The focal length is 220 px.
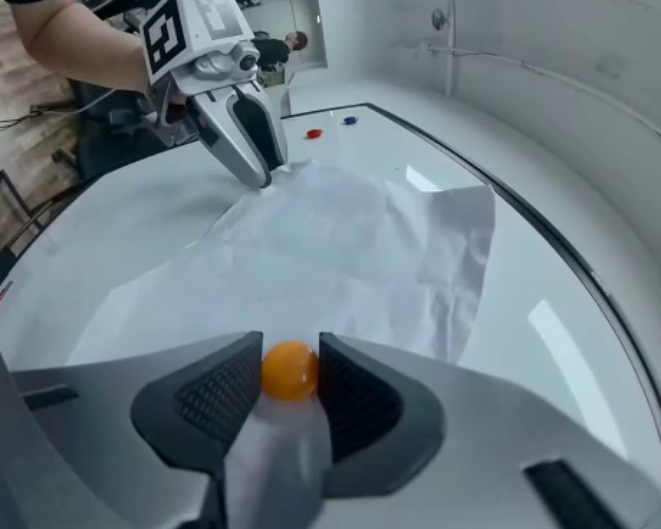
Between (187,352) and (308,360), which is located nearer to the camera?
(187,352)

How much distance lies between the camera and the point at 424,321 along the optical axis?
0.132 m

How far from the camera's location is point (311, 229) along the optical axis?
0.193m

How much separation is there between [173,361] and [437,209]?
215mm

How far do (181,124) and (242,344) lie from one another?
209 mm

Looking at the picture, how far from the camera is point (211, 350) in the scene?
0.276 ft

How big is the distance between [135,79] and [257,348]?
0.270 m

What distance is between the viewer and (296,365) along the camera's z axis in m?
0.115

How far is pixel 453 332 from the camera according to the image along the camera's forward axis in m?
0.125

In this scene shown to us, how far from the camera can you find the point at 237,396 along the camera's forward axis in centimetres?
8.8

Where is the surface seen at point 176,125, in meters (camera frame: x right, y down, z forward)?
(-0.149, -0.133, 0.151)

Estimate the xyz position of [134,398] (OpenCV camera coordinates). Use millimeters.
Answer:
(-50, 39, 41)

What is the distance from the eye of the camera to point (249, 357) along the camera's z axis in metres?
0.100

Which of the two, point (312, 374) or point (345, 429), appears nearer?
point (345, 429)

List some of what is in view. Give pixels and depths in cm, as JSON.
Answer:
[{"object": "orange magnet", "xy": [290, 371], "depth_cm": 11.4}]

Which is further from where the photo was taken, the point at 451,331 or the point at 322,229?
the point at 322,229

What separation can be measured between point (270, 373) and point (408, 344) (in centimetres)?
7.8

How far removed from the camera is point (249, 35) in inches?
4.77
